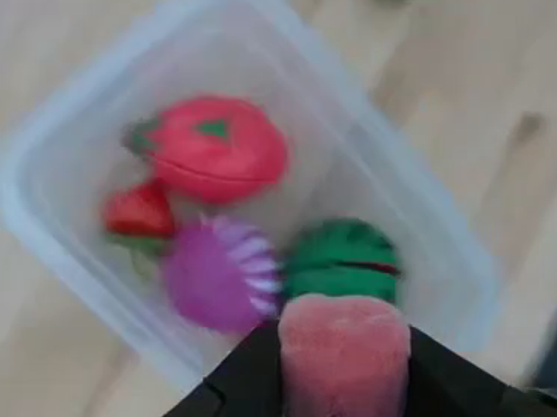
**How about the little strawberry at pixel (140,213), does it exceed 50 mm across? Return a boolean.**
false

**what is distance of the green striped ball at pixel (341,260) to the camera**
The camera is 22 cm from the green striped ball at pixel (341,260).

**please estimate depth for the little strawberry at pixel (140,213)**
22 cm.

